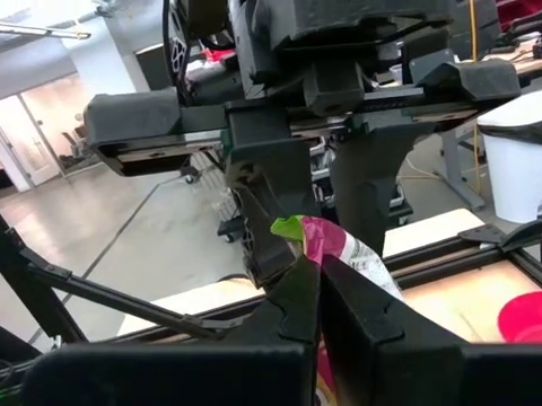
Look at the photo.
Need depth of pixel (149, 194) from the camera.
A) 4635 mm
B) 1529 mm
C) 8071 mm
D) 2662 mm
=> A
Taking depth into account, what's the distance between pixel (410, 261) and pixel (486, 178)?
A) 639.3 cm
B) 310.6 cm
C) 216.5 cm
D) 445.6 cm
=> C
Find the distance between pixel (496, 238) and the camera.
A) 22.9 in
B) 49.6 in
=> A
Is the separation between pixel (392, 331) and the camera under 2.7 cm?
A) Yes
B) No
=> B
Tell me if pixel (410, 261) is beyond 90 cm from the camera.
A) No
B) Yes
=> A
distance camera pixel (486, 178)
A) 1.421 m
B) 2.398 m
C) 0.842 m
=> B
